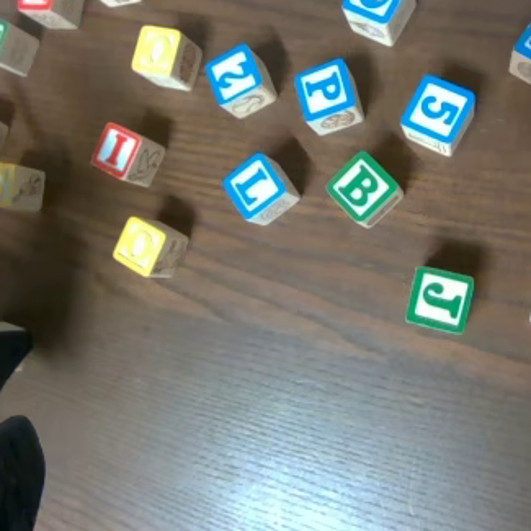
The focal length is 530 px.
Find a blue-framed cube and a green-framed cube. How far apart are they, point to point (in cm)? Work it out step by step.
Blue-framed cube: pixel (440, 111), depth ≈ 27.9 cm
Green-framed cube: pixel (445, 288), depth ≈ 27.4 cm
Gap in the image plane ≈ 9.3 cm
Depth gap = 27.9 - 27.4 = 0.5 cm
Straight-line distance = sqrt(gap in the image plane^2 + depth gap^2) = sqrt(9.3^2 + 0.5^2) = 9.3 cm
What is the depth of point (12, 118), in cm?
40.7
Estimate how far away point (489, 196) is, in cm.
29.8
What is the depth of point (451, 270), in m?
0.302
